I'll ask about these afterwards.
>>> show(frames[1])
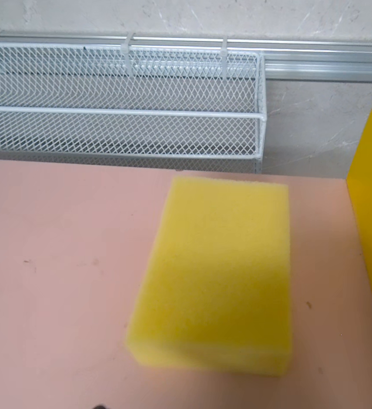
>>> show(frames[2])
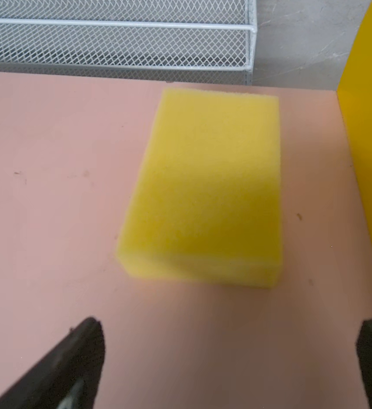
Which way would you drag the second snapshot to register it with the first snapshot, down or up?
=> down
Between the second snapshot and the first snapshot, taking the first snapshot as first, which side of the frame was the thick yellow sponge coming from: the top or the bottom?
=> the bottom
